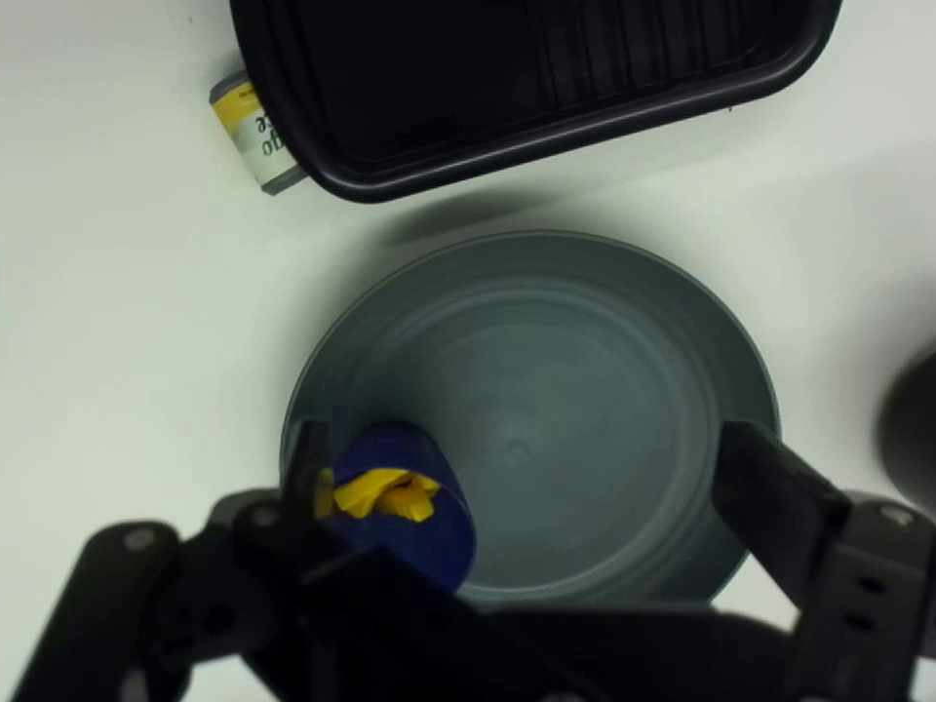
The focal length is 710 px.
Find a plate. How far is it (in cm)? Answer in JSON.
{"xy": [565, 391], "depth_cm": 38.0}
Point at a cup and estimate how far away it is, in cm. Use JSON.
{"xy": [407, 448], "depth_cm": 34.4}
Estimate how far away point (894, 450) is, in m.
0.386
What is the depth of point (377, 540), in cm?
35.7
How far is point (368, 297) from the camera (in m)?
0.333
